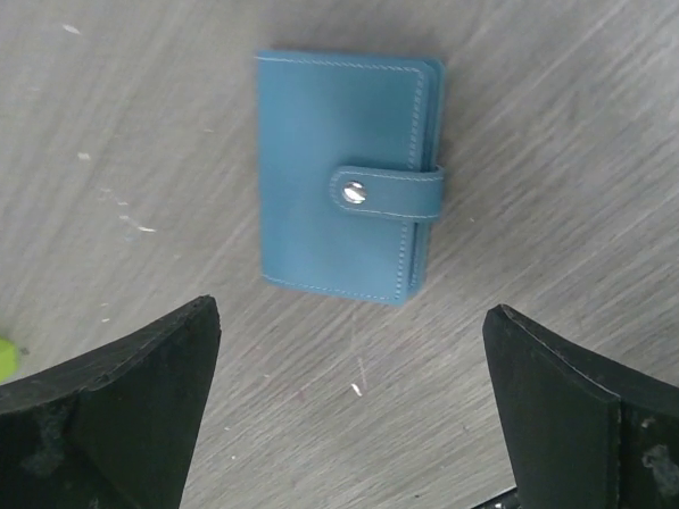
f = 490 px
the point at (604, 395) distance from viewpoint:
0.076 meters
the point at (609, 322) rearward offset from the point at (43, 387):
0.129 meters
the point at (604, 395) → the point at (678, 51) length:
0.152 meters
